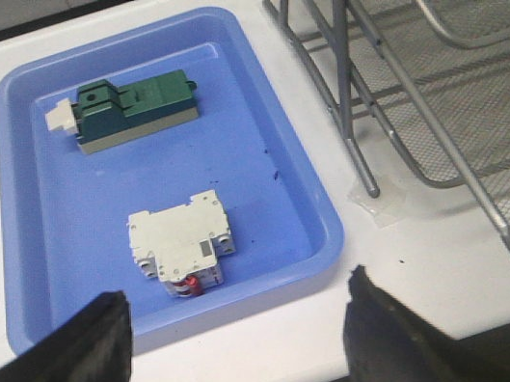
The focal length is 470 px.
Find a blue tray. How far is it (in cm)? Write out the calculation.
Location: (67, 200)
Endpoints: (2, 225), (293, 132)
Size in the image = √((293 - 2)² + (225 - 132)²) = 305 px
Real size ≈ 26.0 cm
Distance = focal length · real size / size in the image = 470 · 26.0 / 305 = 40.1 cm
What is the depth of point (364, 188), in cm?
40.4
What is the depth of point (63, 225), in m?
0.426
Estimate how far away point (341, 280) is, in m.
0.363
